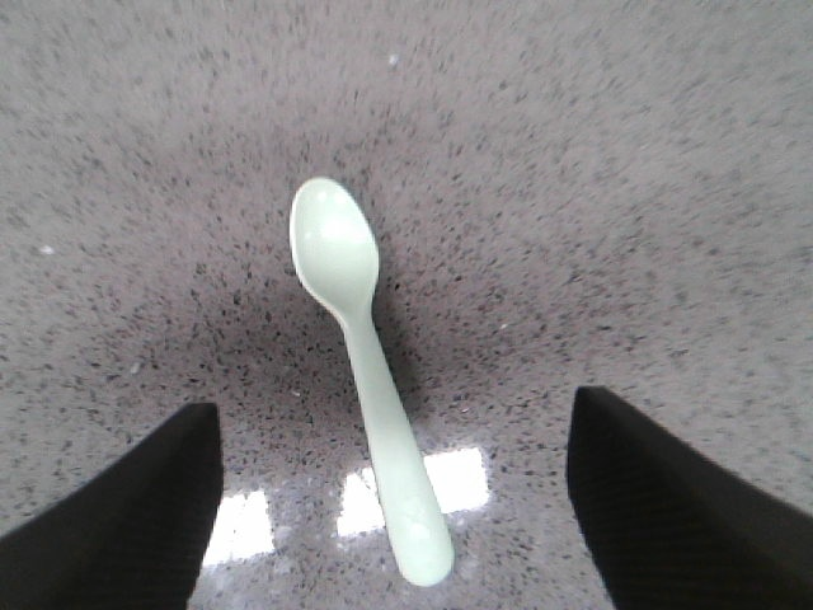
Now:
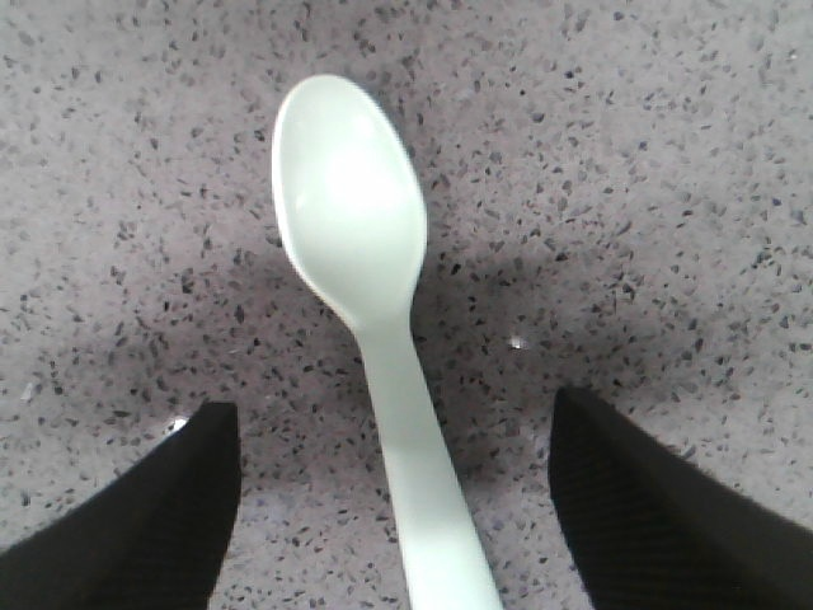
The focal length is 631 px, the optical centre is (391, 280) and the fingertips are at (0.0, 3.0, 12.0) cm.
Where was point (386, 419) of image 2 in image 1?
[360, 373]
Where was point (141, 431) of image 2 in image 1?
[206, 391]
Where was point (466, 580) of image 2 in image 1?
[413, 476]
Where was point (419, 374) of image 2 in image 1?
[379, 346]
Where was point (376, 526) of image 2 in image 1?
[355, 449]
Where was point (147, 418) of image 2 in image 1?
[210, 383]
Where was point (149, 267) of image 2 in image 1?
[214, 289]
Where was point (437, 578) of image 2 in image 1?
[395, 476]
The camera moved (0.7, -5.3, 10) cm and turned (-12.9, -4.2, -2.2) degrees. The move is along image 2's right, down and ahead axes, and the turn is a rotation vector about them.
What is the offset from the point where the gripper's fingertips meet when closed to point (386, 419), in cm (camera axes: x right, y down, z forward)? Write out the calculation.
Match in image 1: (360, 373)
Lens distortion: small
Corrected for the turn = (360, 373) rotated by (12.9, 4.2, 2.2) degrees = (406, 230)
Parallax in y = 230 - 419 = -189 px
Pixels from centre = 230 - 280 = -50 px
Depth = (focal length * move down - pixels from centre * move ahead) / parallax = (631 * (-5.3) - (-50) * 10) / (-189) = (-3344.3 - (-500)) / (-189) = -2844.3 / (-189) = 15.0 cm
Right of the camera = (x - centre x) * depth / focal length = (386 - 391) * 15.0 / 631 = -0.1 cm
Down from the camera = (y - centre y) * depth / focal length = (419 - 280) * 15.0 / 631 = 3.3 cm
Offset = (right, down, depth) - fingertips = (-0.1, 3.3, 15.0) - (0.0, 3.0, 12.0) = (-0.1, 0.3, 3.0) cm
Between the fingers? no
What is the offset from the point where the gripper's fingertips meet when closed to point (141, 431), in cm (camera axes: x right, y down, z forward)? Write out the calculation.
Match in image 1: (206, 391)
Lens distortion: small
Corrected for the turn = (206, 391) rotated by (12.9, 4.2, 2.2) degrees = (256, 241)
Parallax in y = 241 - 431 = -190 px
Pixels from centre = 241 - 280 = -39 px
Depth = (focal length * move down - pixels from centre * move ahead) / parallax = (631 * (-5.3) - (-39) * 10) / (-190) = (-3344.3 - (-390)) / (-190) = -2954.3 / (-190) = 15.5 cm
Right of the camera = (x - centre x) * depth / focal length = (141 - 391) * 15.5 / 631 = -6.1 cm
Down from the camera = (y - centre y) * depth / focal length = (431 - 280) * 15.5 / 631 = 3.7 cm
Offset = (right, down, depth) - fingertips = (-6.1, 3.7, 15.5) - (0.0, 3.0, 12.0) = (-6.1, 0.7, 3.5) cm
Between the fingers? no
